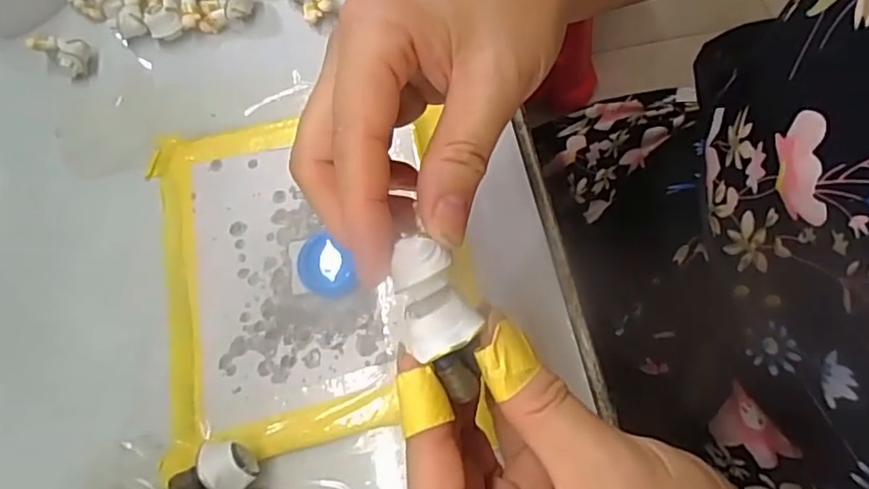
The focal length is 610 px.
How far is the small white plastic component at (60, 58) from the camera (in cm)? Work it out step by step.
Opposite edges: (38, 34), (92, 76)
Real size ≈ 3.6 cm
Size in the image = √((92 − 38)² + (76 − 34)²) = 68 px
Depth = focal length × real size ÷ size in the image = 610 × 3.6 ÷ 68 = 32.3 cm
